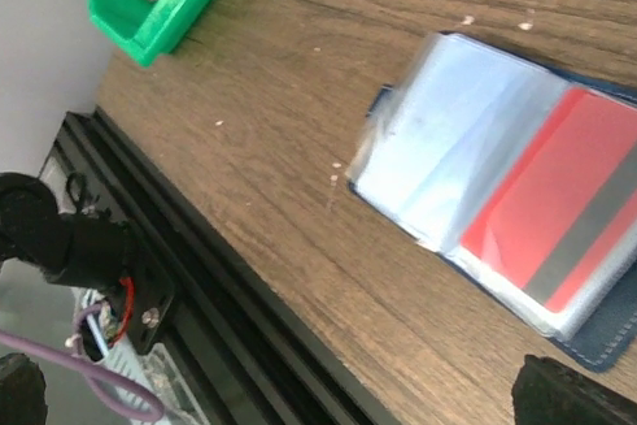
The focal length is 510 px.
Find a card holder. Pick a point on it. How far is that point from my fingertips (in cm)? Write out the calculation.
Where the fingertips would meet: at (279, 387), depth: about 9.5 cm
Card holder: at (535, 211), depth: about 21.7 cm
Forward = object depth - fingertip depth = 21.7 - 9.5 = 12.2 cm
Right of the fingertips: about 11.2 cm
Down from the fingertips: about -3.1 cm
Straight-line distance = sqrt(forward^2 + right^2 + down^2) = sqrt(12.2^2 + 11.2^2 + (-3.1)^2) = 16.8 cm
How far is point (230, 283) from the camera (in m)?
0.37
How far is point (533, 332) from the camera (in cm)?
21.7
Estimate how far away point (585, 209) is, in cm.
20.4
